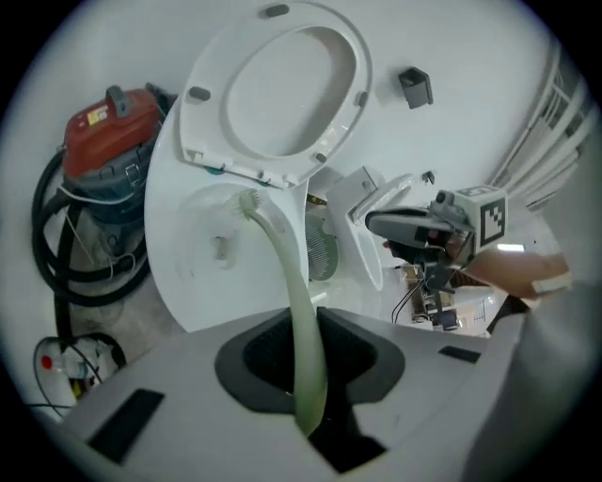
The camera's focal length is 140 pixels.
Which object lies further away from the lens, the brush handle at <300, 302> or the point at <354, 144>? Looks like the point at <354, 144>.
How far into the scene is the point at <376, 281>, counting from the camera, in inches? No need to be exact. About 32 in from the camera.
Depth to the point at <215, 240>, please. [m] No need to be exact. 0.46 m from the camera.
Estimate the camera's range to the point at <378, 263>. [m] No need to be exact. The point at <378, 263> sits about 0.93 m away.
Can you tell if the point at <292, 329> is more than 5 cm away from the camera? yes
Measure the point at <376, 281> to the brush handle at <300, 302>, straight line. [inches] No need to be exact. Somewhere around 34 in.
